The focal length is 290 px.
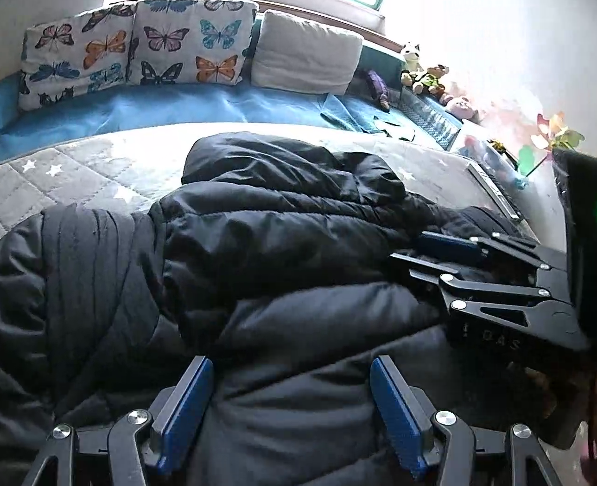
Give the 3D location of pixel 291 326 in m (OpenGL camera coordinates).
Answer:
(-0.003, -0.037, -0.124)

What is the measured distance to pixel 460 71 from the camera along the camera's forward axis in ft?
5.402

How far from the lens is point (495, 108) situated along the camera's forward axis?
1456 millimetres

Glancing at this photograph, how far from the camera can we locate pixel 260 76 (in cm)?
148.0

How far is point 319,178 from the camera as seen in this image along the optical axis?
0.598ft

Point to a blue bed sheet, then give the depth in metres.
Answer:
(180, 112), 1.076 metres

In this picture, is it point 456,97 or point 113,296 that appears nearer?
point 113,296

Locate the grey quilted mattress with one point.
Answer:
[4,200]

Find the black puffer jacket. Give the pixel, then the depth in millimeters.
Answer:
(254, 251), 133 millimeters

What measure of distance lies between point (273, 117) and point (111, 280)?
51.03 inches

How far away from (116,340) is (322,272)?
0.107 meters

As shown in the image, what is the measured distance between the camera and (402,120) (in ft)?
6.082

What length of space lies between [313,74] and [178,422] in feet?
6.273

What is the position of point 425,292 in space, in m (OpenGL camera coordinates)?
(0.074, -0.027, -0.152)

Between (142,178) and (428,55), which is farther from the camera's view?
(428,55)

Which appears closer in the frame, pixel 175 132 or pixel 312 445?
pixel 312 445

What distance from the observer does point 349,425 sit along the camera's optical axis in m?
0.101

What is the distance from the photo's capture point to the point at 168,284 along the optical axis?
0.120 metres

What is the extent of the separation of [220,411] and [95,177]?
28.7 centimetres

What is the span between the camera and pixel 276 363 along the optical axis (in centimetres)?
11.8
